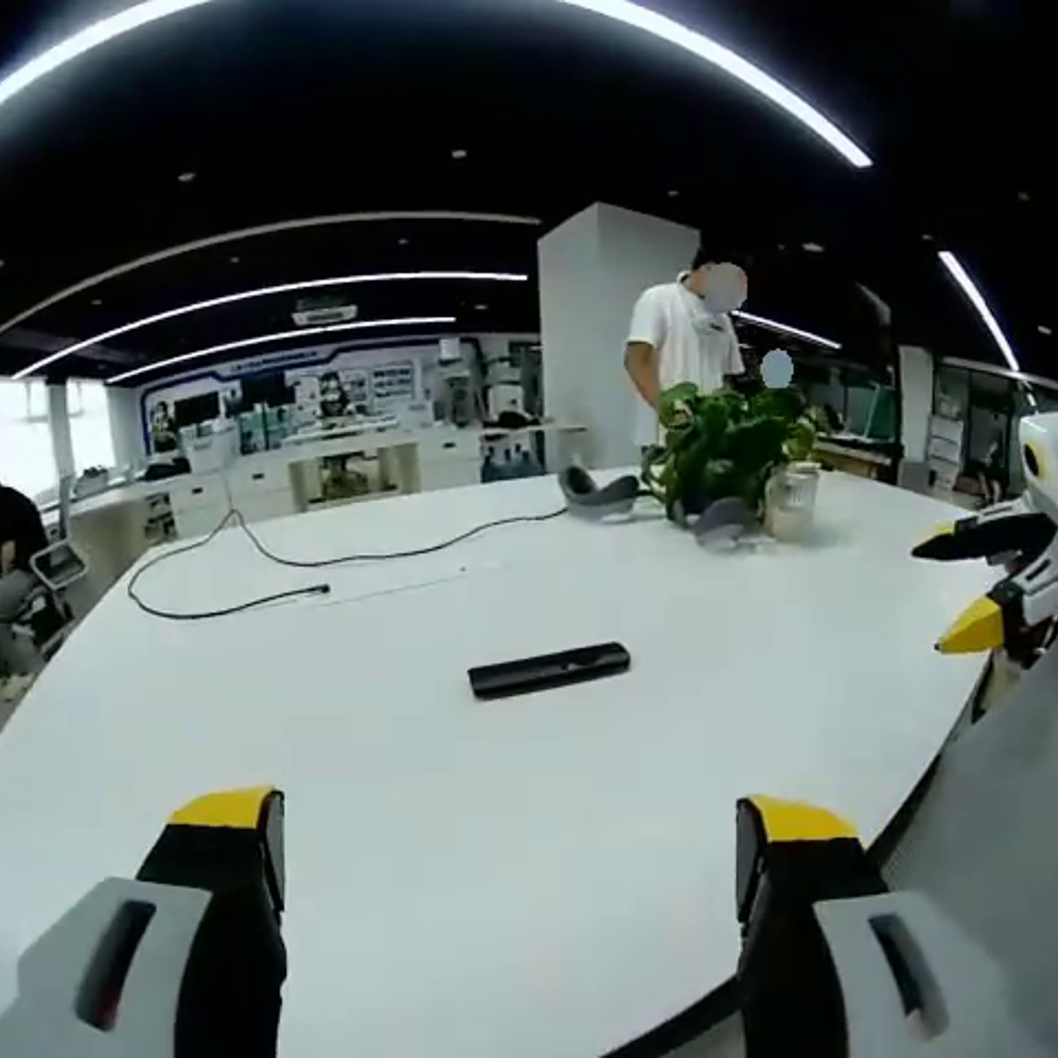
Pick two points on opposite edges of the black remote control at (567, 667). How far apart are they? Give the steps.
True span ≈ 15.2 cm
Edge pixels: (470, 686), (628, 656)
Span in pixels = √((628 - 470)² + (686 - 656)²) = 161 px
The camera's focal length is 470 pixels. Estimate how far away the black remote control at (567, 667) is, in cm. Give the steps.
Depth = focal length × true span / span in pixels = 470 × 15.2 / 161 = 44.4 cm
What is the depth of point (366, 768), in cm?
32.1
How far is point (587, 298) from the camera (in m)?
3.038
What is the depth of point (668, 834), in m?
0.251
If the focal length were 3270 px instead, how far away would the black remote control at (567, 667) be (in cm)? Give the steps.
Depth = focal length × true span / span in pixels = 3270 × 15.2 / 161 = 308.7 cm
